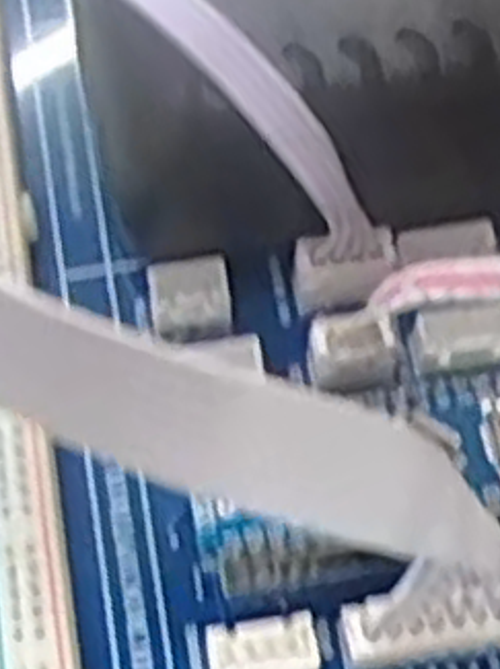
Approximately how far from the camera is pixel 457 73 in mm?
153

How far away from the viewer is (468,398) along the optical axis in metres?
0.159

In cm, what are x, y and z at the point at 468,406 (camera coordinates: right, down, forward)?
(2.6, 0.9, 15.9)

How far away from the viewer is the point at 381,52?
0.152 metres

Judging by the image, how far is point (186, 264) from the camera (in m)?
0.172

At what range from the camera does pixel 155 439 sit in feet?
0.358

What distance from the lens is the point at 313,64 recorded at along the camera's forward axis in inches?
5.94

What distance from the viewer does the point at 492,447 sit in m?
0.157

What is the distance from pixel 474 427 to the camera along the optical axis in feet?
0.517

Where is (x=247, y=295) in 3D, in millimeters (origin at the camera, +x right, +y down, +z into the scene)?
(0, -5, 177)

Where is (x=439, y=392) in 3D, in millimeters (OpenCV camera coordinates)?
(23, 7, 160)

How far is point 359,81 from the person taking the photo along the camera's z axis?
0.152 metres
